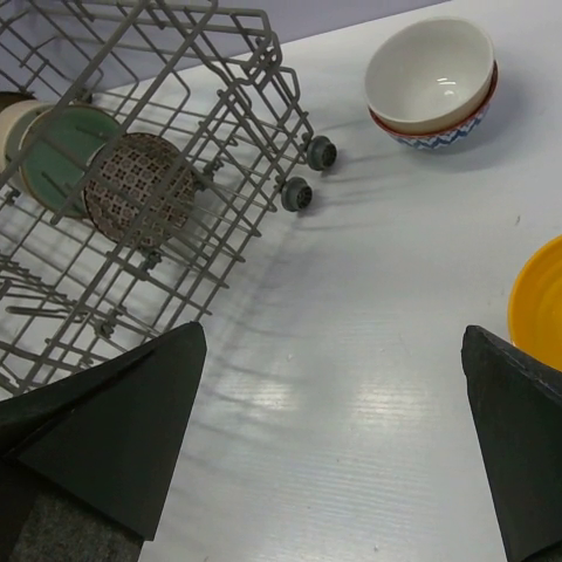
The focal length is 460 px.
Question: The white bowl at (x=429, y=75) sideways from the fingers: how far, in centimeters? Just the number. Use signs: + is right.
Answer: +8.3

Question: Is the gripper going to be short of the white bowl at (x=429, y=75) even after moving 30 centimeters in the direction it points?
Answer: Yes

